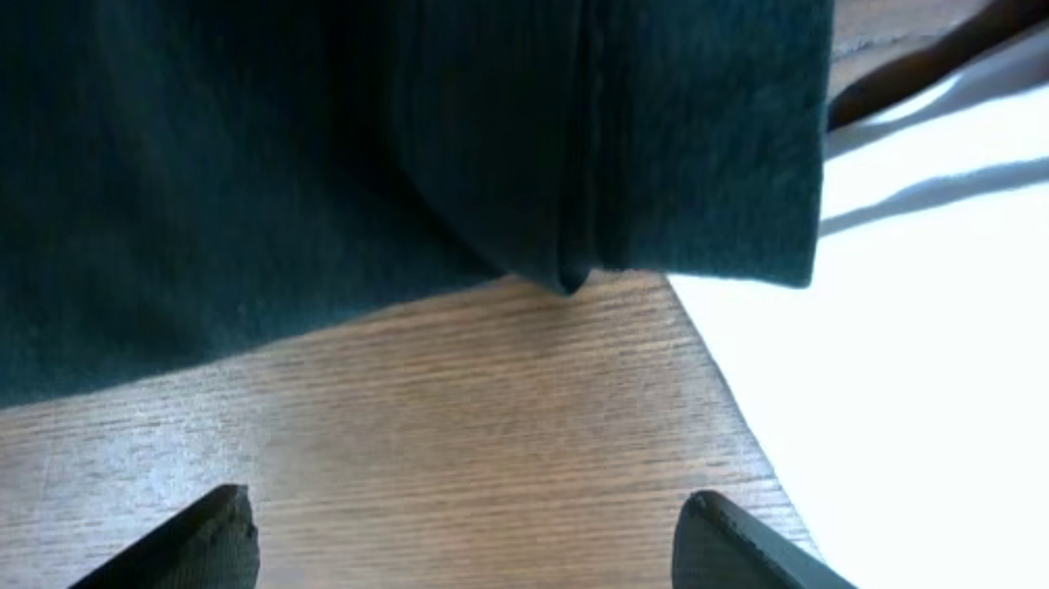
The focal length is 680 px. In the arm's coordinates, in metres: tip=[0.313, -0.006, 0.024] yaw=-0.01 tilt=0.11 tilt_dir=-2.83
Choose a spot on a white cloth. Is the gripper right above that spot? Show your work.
White cloth: at (931, 377)
Spot straight below the gripper: (484, 379)
Error right in the image ≈ 0.068 m
Error up in the image ≈ 0.016 m
Image right, in the arm's axes = (cos(yaw), sin(yaw)) = (cos(-0.01), sin(-0.01)) = (1.000, -0.010)
Image up, in the arm's axes = (-sin(yaw), cos(yaw)) = (0.010, 1.000)
Move = error right · image right + error up · image up = 0.068 · (1.000, -0.010) + 0.016 · (0.010, 1.000) = (0.068, 0.015) m
New position = tip + move = (0.313, -0.006) + (0.068, 0.015) = (0.381, 0.009) m
Length of the move = √(0.068² + 0.015²) = 0.070 m
Lined up (within 0.02 m)? 0.070 ≥ 0.02, so no
